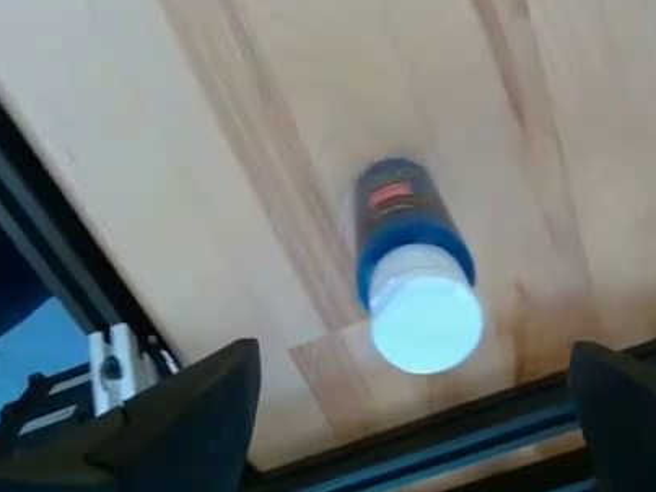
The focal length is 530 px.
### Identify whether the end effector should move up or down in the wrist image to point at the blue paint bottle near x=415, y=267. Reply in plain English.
For the jaws to point directly at the blue paint bottle near x=415, y=267, the camera frame direction is up.

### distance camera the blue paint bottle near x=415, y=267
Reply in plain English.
Seen from the camera, the blue paint bottle near x=415, y=267 lies at a depth of 12.6 centimeters.

